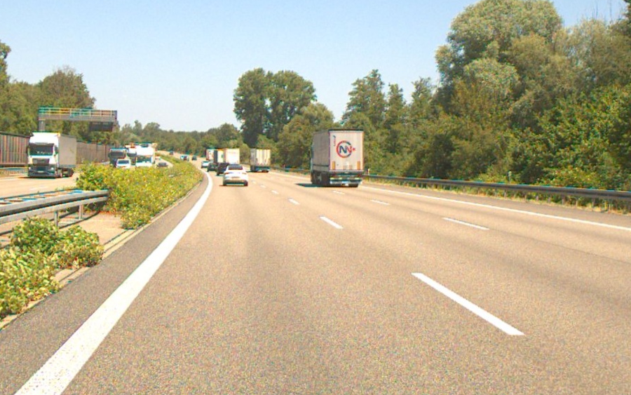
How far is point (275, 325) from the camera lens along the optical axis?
11.0 metres

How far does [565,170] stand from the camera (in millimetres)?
51680

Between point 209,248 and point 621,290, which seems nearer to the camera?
point 621,290

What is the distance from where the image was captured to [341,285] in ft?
48.3

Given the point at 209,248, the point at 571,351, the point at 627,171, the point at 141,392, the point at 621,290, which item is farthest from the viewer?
the point at 627,171

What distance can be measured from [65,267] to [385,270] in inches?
188

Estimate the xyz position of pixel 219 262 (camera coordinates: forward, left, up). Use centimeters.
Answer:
(1783, 152, -98)

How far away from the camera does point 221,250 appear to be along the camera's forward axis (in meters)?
20.5

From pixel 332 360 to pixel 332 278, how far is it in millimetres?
6611

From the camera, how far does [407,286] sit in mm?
14555

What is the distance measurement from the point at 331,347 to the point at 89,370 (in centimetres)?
229

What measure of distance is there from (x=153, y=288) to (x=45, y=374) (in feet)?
19.0

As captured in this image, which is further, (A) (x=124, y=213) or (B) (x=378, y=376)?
(A) (x=124, y=213)

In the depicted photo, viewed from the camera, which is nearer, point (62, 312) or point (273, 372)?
point (273, 372)

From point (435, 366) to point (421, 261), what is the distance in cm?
972

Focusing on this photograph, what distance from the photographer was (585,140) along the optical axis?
59526 millimetres

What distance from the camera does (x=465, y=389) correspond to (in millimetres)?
7903

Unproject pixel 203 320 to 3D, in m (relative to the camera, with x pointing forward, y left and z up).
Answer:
(11.19, 1.11, -1.16)

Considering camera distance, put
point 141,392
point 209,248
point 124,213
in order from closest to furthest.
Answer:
point 141,392, point 209,248, point 124,213

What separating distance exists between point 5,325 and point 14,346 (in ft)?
4.70

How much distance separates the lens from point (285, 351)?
948cm

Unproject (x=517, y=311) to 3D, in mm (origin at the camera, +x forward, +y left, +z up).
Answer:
(12299, -2169, -1168)

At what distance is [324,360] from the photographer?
898 centimetres
